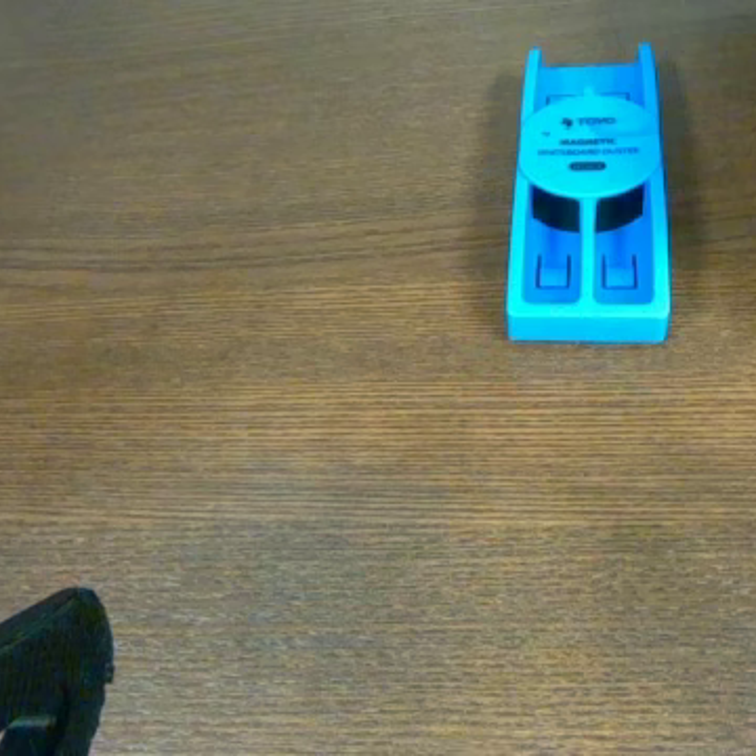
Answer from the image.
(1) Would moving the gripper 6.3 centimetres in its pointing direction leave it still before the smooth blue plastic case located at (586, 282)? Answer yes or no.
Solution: Yes
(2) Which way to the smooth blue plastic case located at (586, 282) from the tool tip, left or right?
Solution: right
